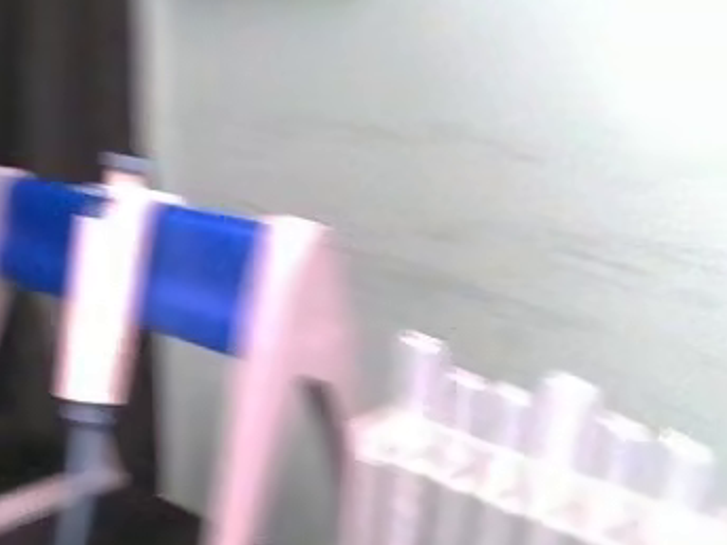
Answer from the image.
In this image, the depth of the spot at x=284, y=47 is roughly 89.1cm.
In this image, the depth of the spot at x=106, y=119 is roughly 93.6cm.
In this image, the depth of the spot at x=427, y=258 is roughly 82.9cm.
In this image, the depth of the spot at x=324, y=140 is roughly 87.8cm.
